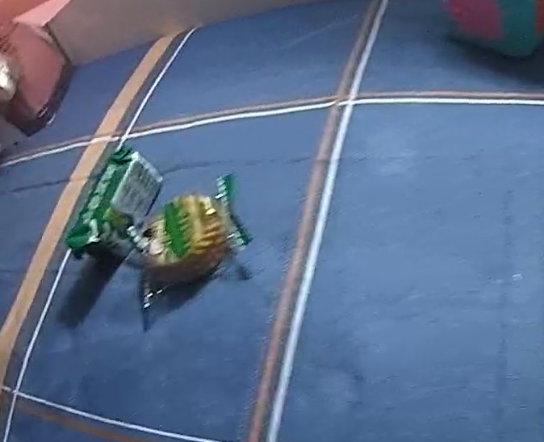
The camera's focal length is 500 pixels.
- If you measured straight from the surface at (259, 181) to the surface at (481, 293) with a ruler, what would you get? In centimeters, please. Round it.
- Close to 16cm.
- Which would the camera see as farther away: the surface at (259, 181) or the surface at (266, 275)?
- The surface at (259, 181) sits farther back.
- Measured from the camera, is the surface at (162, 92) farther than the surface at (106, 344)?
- yep
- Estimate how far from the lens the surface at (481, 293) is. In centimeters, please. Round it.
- Roughly 22cm.
